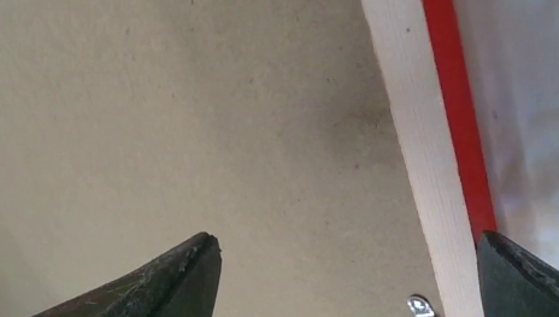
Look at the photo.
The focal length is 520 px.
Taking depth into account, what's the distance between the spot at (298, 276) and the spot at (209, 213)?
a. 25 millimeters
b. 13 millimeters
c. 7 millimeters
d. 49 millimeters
d. 49 millimeters
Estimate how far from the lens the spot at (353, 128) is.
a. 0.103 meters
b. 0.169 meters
b. 0.169 meters
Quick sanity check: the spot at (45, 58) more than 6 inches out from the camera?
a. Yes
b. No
a. Yes
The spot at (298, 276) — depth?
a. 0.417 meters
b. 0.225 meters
b. 0.225 meters
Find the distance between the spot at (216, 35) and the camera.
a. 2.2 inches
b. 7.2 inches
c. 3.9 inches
b. 7.2 inches
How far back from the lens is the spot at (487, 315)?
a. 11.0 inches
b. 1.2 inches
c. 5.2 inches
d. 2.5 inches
c. 5.2 inches
